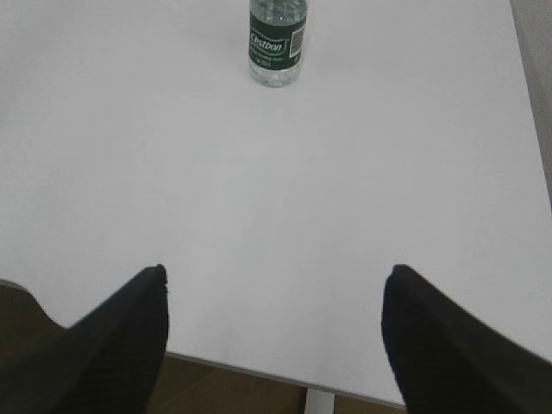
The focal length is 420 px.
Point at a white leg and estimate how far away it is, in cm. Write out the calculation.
Pixel: (318, 401)
Endpoints: (306, 401), (334, 401)
Span in the image = 334 - 306 = 28 px
Actual span ≈ 6.4 cm
Depth = focal length * actual span / span in the image = 420 * 6.4 / 28 = 96.0 cm
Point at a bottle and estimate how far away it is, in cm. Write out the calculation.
Pixel: (278, 40)
Endpoints: (248, 43), (303, 44)
Span in the image = sqrt((303 - 248)^2 + (44 - 43)^2) = 55 px
Actual span ≈ 5.6 cm
Depth = focal length * actual span / span in the image = 420 * 5.6 / 55 = 42.8 cm
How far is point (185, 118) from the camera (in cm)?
44.1
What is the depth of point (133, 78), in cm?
46.6
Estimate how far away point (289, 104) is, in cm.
46.3
